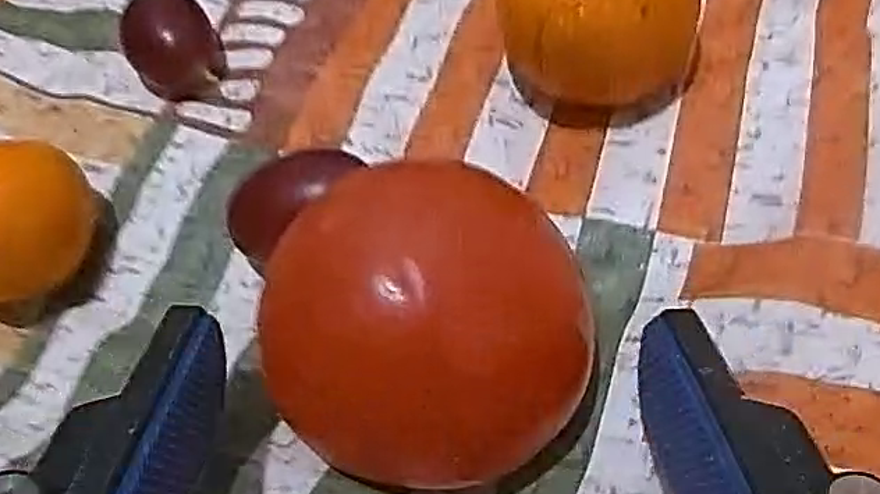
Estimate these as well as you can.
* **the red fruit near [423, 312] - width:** 1.8 inches
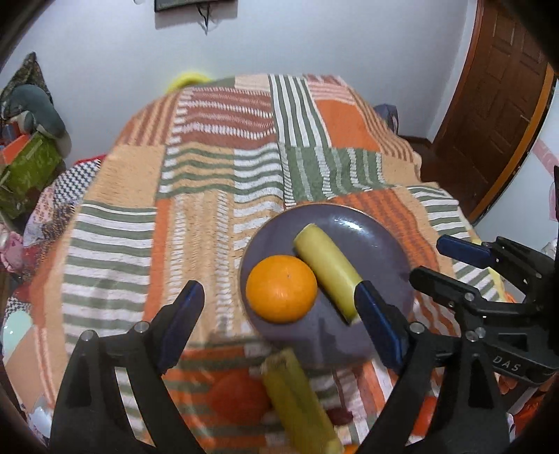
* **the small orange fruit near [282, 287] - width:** 2.4 inches
